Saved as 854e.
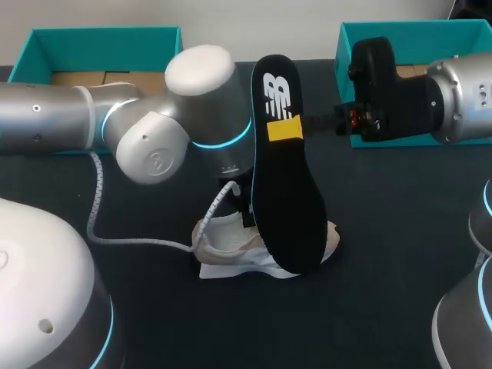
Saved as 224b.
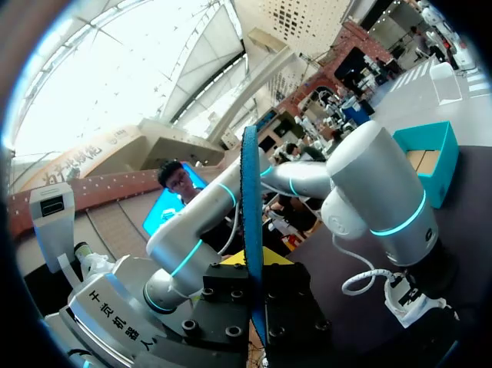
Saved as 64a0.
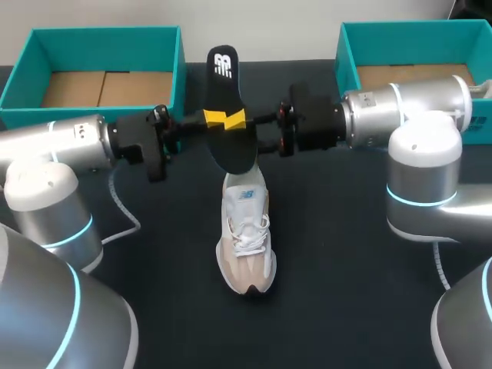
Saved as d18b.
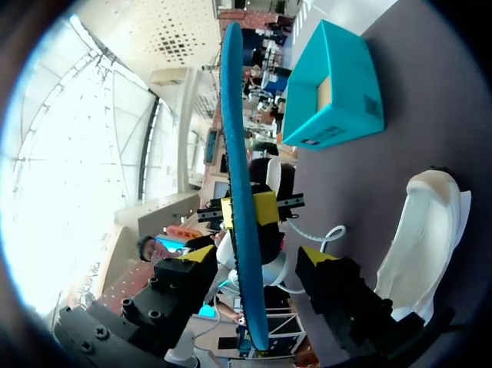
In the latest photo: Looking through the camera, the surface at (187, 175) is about 7.12 metres away.
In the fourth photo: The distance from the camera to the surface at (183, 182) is 7.14 metres.
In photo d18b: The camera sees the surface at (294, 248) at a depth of 0.70 metres.
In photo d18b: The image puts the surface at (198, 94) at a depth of 5.99 metres.
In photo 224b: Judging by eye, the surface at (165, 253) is 0.29 metres from the camera.
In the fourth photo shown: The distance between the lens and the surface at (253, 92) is 4.49 metres.
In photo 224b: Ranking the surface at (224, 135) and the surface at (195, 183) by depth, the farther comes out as the surface at (224, 135).
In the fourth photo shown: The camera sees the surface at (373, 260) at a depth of 0.24 metres.
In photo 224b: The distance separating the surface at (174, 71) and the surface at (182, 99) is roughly 1.56 metres.
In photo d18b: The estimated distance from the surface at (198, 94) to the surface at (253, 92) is 3.14 metres.
